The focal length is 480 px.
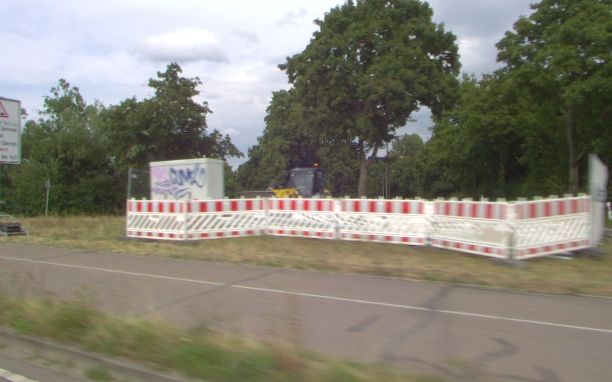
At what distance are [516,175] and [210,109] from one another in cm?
3141

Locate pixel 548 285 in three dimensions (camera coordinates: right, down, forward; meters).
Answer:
(3.32, 1.24, 6.55)

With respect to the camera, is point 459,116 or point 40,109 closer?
point 40,109

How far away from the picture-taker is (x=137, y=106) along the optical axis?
3235 centimetres

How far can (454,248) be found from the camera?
9.62m

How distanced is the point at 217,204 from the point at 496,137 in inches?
1315

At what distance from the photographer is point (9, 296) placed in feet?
20.9

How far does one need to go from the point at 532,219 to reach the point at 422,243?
2535mm

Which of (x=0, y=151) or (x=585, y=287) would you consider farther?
(x=0, y=151)

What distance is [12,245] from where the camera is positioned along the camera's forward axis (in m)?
12.3

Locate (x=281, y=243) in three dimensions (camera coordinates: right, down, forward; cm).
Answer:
(-60, 123, 1165)

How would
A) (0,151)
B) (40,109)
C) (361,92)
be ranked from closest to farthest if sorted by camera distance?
1. (0,151)
2. (361,92)
3. (40,109)

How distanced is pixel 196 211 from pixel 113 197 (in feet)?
109

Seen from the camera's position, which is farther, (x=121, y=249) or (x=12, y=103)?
(x=12, y=103)

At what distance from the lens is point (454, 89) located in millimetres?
27717

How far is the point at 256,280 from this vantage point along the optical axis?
7.41 meters

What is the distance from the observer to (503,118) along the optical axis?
41.5m

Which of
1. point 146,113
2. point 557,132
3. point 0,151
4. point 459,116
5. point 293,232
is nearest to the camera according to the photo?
point 293,232

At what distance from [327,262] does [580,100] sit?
77.1 feet

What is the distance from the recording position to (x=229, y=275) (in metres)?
7.91

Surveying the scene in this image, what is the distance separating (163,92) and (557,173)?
28.3m

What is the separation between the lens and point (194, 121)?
109ft

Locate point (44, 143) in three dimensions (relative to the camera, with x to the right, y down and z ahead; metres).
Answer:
(-19.72, -3.46, 36.01)
